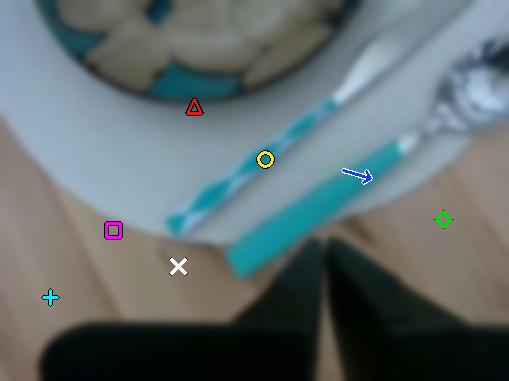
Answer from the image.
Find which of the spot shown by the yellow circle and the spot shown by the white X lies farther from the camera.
The spot shown by the white X.
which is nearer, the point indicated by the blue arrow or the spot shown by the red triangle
The point indicated by the blue arrow.
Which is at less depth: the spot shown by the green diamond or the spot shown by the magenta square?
The spot shown by the green diamond.
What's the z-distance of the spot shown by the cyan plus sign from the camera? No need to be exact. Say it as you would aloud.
Ten inches.
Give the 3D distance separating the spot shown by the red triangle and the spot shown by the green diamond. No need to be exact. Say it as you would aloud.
Six inches.
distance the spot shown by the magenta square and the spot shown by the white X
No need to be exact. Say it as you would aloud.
Two inches.
